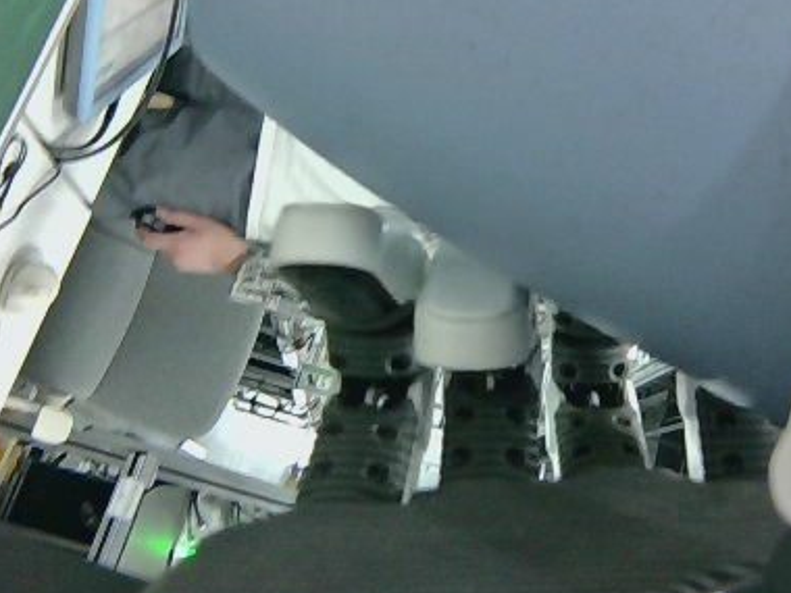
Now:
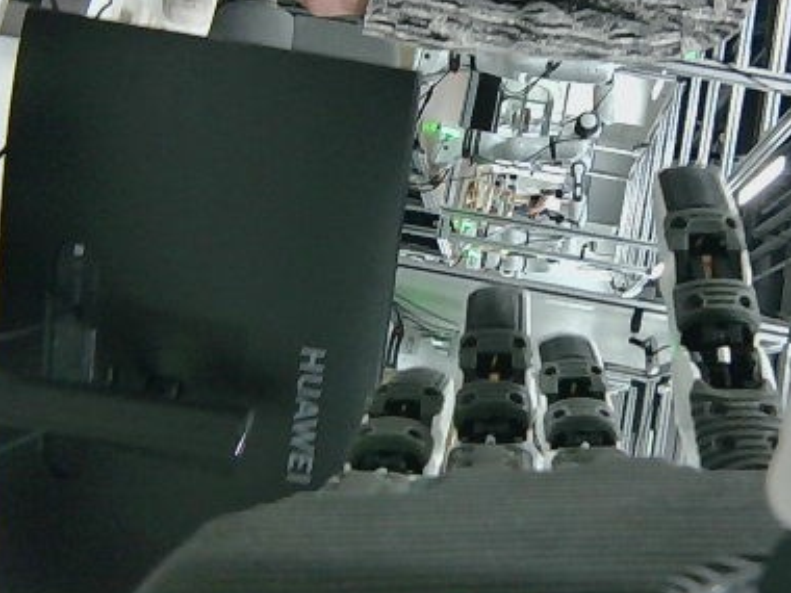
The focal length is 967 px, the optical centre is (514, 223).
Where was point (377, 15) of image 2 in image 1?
[248, 283]
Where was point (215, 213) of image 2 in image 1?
out of view
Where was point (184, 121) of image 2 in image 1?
out of view
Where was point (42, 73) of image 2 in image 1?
out of view
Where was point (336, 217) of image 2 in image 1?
out of view
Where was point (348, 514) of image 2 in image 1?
on the gripper
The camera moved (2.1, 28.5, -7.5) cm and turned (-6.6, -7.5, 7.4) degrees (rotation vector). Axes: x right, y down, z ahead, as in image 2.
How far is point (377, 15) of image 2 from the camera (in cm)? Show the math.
In image 1: (248, 283)
Lens distortion: small
Corrected for the turn = (248, 283) rotated by (6.6, 7.5, -7.4) degrees = (383, 196)
Shift in y = 196 − 15 = 181 px
Pixels from centre = 196 − 223 = -27 px
Depth = (focal length × move down − pixels from centre × move ahead) ÷ shift = (967 × 28.5 − (-27) × (-7.5)) ÷ 181 = (27559.5 − 202.5) ÷ 181 = 27357 ÷ 181 = 151.1 cm
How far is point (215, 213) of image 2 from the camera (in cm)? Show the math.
In image 1: out of view, so can't triangulate
Estimated depth ≈ 71.5 cm
